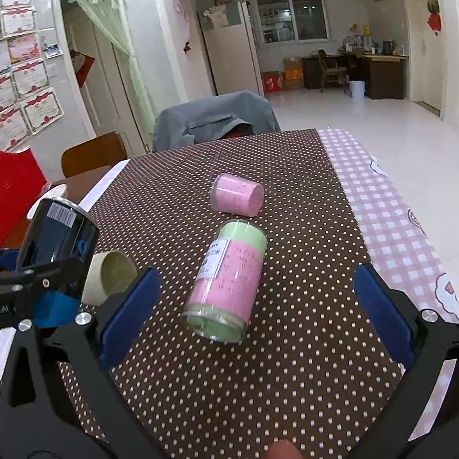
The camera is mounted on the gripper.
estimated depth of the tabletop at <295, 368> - 195 mm.
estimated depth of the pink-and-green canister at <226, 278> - 233 mm.
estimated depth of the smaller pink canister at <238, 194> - 368 mm.
